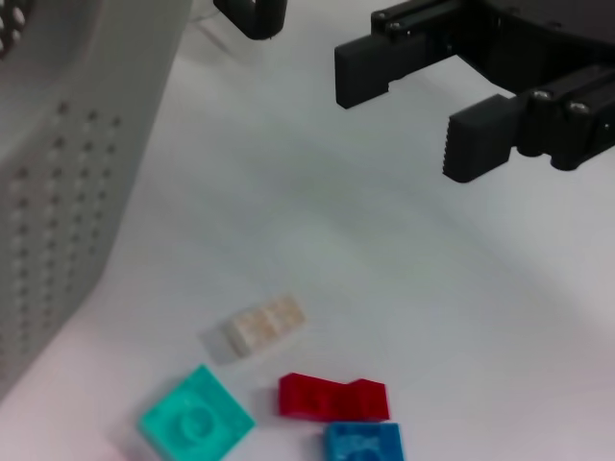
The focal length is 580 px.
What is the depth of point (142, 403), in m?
0.225
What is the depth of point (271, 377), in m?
0.251
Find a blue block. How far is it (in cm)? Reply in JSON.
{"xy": [364, 443], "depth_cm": 24.4}
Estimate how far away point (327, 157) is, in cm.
33.1
